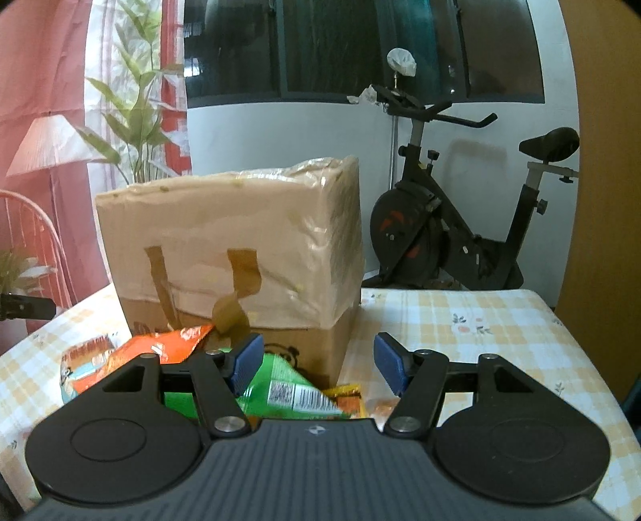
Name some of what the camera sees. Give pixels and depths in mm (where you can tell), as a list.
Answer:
- tablecloth (472, 328): 369 mm
- orange packet (160, 348)
- green packet (288, 388)
- exercise bike (452, 224): 1120 mm

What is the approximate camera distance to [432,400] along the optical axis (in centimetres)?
6.4

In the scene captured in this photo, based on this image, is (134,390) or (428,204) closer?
(134,390)

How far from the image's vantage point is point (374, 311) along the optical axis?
443 millimetres

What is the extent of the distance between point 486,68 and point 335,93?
846 millimetres

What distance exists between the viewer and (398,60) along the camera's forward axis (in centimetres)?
139.7

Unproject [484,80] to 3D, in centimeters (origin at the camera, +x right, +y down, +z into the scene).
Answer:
(84.0, -91.9, 111.4)

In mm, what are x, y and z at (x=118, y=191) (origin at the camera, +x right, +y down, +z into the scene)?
(-221, -81, 272)

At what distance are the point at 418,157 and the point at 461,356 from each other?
1.12m

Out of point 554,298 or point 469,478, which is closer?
point 469,478

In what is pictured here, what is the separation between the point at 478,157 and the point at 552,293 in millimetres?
714

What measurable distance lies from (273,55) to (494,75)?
1.13 m

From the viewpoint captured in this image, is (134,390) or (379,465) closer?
(379,465)

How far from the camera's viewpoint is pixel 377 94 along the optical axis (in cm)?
121.7

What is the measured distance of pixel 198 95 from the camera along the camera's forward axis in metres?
1.18

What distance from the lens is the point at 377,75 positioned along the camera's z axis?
5.202 ft

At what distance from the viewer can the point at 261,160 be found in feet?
4.14

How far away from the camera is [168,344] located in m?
0.23
